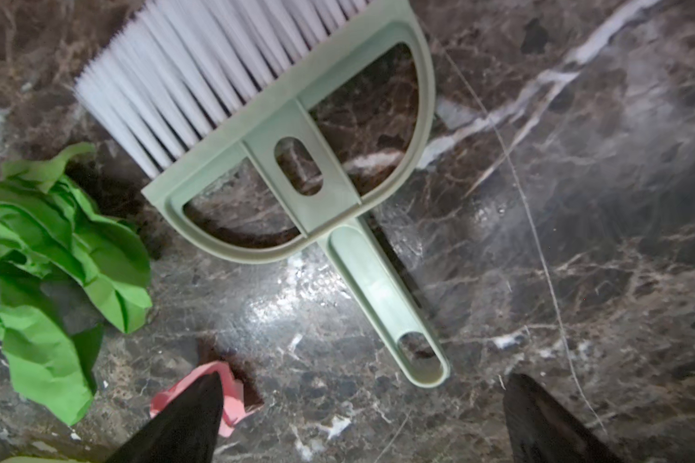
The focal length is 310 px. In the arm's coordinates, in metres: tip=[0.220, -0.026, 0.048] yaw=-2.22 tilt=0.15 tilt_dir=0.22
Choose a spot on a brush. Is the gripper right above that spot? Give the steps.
Brush: at (279, 143)
Where the gripper would land: (367, 311)
Gap right in the image ≈ -0.032 m
Gap up in the image ≈ 0.064 m
Image right, in the arm's axes = (cos(yaw), sin(yaw)) = (cos(-2.22), sin(-2.22)) = (-0.605, -0.797)
Image up, in the arm's axes = (-sin(yaw), cos(yaw)) = (0.797, -0.605)
Move = gap right × image right + gap up × image up = -0.032 × (-0.605, -0.797) + 0.064 × (0.797, -0.605) = (0.070, -0.013) m
New position = tip + move = (0.220, -0.026) + (0.070, -0.013) = (0.290, -0.039) m
Length of the move = √(0.070² + (-0.013)²) = 0.071 m
Lined up (within 0.02 m)? 0.071 ≥ 0.02, so no
